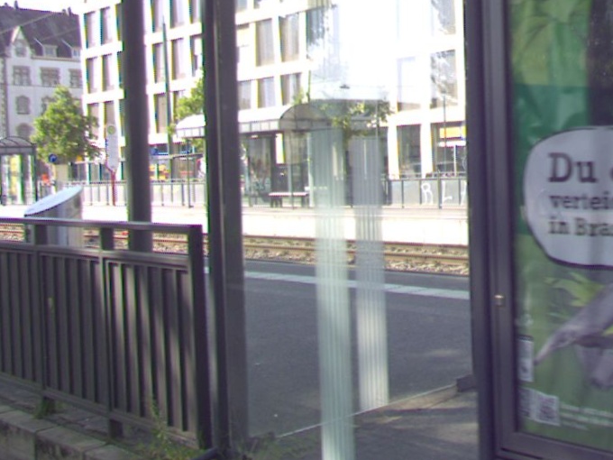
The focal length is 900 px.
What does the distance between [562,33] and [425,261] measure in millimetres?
12410

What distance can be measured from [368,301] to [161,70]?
216ft

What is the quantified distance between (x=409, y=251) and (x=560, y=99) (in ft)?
48.5

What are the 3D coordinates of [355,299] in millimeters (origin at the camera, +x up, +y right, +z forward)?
(-563, 421, 7552)

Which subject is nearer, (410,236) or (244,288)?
(244,288)

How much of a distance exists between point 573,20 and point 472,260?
460 inches

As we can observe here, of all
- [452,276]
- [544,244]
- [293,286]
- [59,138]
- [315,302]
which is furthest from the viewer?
[59,138]

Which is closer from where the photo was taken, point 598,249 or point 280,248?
point 598,249

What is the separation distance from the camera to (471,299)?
7.13 metres

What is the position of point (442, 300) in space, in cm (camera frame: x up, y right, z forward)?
(-55, 107, 706)

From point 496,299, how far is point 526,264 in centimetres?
614

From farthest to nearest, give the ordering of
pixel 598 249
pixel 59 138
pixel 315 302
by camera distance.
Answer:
pixel 59 138
pixel 598 249
pixel 315 302

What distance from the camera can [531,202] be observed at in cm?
235

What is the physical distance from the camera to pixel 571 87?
212 cm

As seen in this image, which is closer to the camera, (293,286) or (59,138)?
(293,286)

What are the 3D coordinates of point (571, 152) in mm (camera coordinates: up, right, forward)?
(185, 655, 2165)

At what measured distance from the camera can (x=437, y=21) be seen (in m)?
47.5

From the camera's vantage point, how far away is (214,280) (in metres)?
9.61

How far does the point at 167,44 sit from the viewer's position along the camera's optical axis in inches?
2729

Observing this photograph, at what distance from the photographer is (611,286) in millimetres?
10779

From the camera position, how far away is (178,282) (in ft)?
32.1

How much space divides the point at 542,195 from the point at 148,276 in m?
8.55

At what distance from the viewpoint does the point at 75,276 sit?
11.1 metres
